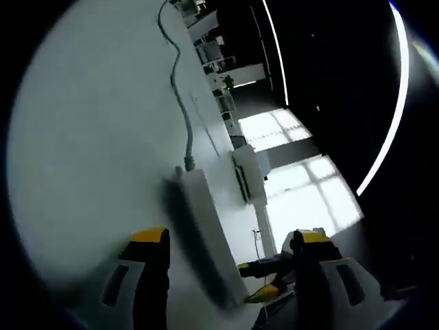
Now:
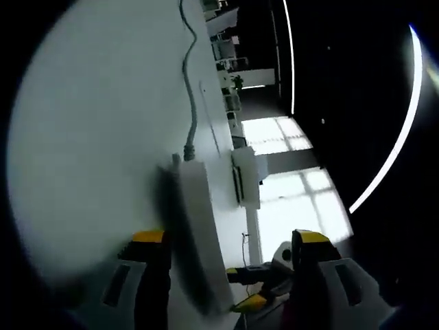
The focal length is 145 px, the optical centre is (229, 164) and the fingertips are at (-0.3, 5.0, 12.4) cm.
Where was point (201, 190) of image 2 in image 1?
[204, 196]
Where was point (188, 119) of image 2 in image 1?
[184, 130]
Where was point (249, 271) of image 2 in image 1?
[260, 264]
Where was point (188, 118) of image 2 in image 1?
[184, 130]
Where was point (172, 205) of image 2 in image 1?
[181, 211]
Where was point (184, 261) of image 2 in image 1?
[198, 261]
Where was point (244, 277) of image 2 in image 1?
[256, 270]
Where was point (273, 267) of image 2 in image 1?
[282, 257]
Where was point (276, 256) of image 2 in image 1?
[284, 247]
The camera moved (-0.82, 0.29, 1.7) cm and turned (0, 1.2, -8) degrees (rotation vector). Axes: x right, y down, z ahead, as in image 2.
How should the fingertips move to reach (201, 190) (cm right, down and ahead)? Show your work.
Same point in image 1: (204, 196)
Lens distortion: small
Corrected for the turn = (204, 196) rotated by (0, -1.2, 8) degrees = (197, 192)
Shift in x = 197 − 201 = -4 px, too small to triangulate
Depth by eye ≈ 12.4 cm
Right of the camera = (x − centre x) × depth ÷ focal length = (201 − 229) × 12.4 ÷ 145 = -2.4 cm
Down from the camera = (y − centre y) × depth ÷ focal length = (190 − 164) × 12.4 ÷ 145 = 2.2 cm
Offset = (right, down, depth) − fingertips = (-2.4, 2.2, 12.4) − (-0.3, 5.0, 12.4) = (-2.1, -2.8, 0.0) cm
Between the fingers? no
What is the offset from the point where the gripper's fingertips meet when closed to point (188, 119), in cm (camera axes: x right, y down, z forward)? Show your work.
Same point in image 1: (184, 130)
Lens distortion: small
Corrected for the turn = (184, 130) rotated by (0, -1.2, 8) degrees = (186, 124)
Shift in y = 124 − 119 = 5 px, too small to triangulate
Depth by eye ≈ 23.0 cm
Right of the camera ≈ -6.8 cm
Down from the camera ≈ -7.7 cm
Offset = (right, down, depth) − fingertips = (-6.8, -7.7, 23.0) − (-0.3, 5.0, 12.4) = (-6.5, -12.7, 10.6) cm
Between the fingers? no
